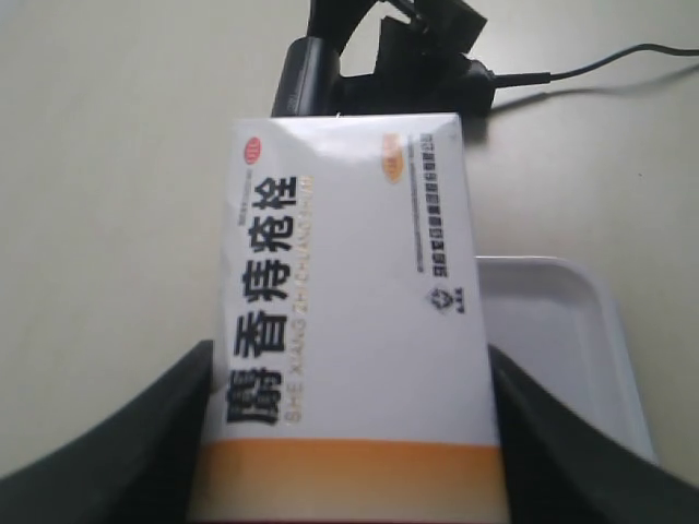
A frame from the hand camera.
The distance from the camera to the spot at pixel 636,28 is 40.6 cm.
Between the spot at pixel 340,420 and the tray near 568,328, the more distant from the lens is the tray near 568,328.
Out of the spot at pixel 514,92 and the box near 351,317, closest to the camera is the box near 351,317.
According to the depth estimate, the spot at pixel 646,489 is 6.7 cm from the camera.
